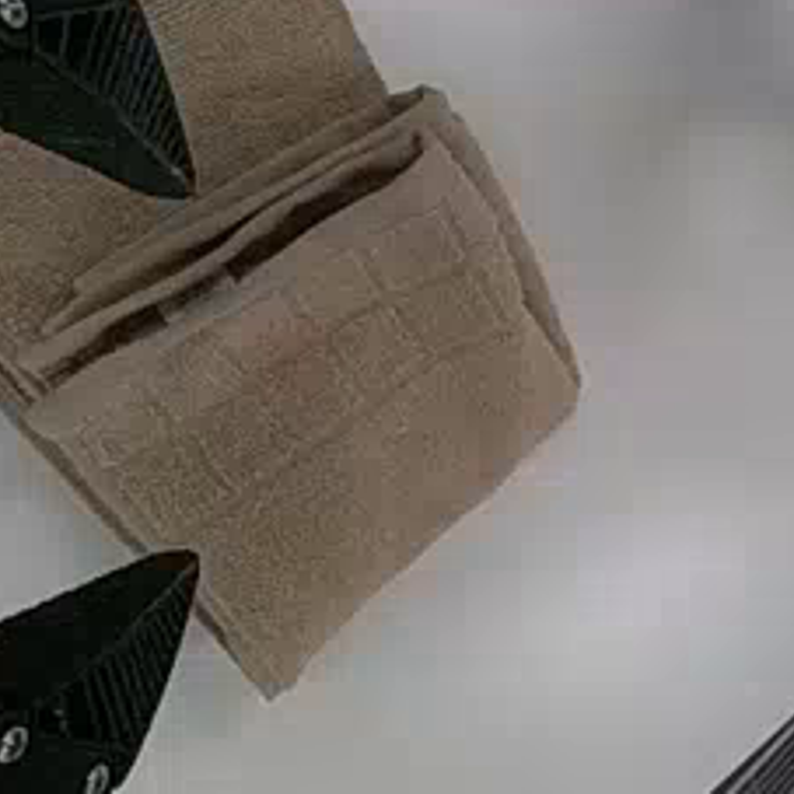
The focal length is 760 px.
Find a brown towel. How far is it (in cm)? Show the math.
Location: (271, 351)
Edge pixels: (32, 435), (409, 95)
Size in the image = √((409 − 32)² + (435 − 95)²) = 508 px
Physical size ≈ 17.9 cm
Distance = focal length × physical size / size in the image = 760 × 17.9 / 508 = 26.8 cm
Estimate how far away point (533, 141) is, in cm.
35.8
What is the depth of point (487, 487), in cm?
32.6
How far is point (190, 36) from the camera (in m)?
0.271
